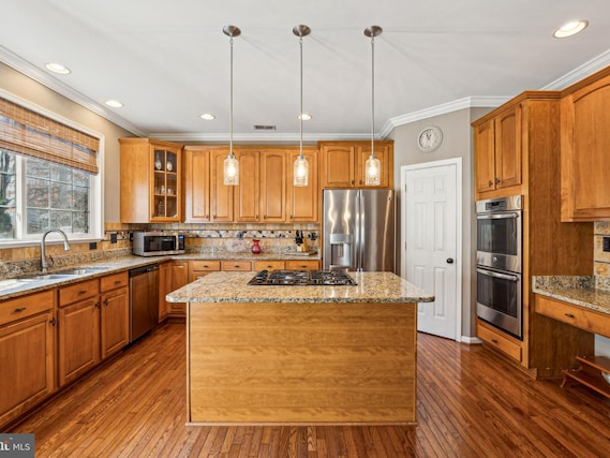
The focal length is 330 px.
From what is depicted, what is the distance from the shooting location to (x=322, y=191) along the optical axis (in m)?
4.32

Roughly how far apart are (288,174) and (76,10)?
2.85m

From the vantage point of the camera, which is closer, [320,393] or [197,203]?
[320,393]

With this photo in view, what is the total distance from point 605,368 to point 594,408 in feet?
0.97

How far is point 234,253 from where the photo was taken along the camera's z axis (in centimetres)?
477

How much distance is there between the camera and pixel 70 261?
3334 mm

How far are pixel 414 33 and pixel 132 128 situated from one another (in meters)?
3.70

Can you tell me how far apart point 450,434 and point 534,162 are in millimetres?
2191

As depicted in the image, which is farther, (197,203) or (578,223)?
(197,203)

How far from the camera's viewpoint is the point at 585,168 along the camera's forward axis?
99.1 inches

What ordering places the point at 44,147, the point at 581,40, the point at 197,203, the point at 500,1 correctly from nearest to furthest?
1. the point at 500,1
2. the point at 581,40
3. the point at 44,147
4. the point at 197,203

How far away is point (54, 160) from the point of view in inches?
124

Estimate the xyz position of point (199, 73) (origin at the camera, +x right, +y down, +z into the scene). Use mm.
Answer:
(-931, -1377, 2941)

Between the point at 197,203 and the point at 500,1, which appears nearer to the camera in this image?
the point at 500,1

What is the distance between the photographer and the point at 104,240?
12.9 ft

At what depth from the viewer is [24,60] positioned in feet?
8.78

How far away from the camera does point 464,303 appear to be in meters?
3.60

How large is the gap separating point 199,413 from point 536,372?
2.68 m

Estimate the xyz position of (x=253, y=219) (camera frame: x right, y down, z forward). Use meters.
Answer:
(-0.72, -0.13, 4.63)

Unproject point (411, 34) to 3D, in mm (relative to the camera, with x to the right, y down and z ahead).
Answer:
(755, -1381, 2371)

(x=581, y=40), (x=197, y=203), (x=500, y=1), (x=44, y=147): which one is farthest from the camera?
(x=197, y=203)

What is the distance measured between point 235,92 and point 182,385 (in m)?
2.72

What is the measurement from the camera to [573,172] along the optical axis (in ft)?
8.61
